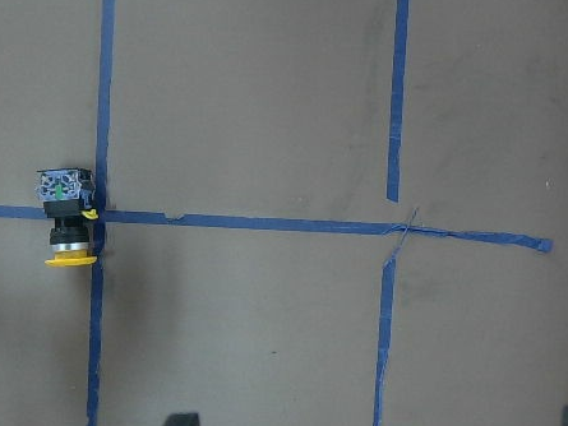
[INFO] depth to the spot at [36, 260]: 51.6 cm
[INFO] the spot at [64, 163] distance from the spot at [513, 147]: 37.3 cm
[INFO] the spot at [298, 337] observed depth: 50.0 cm
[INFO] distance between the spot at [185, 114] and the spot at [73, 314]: 19.4 cm
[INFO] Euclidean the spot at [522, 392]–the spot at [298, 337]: 19.5 cm
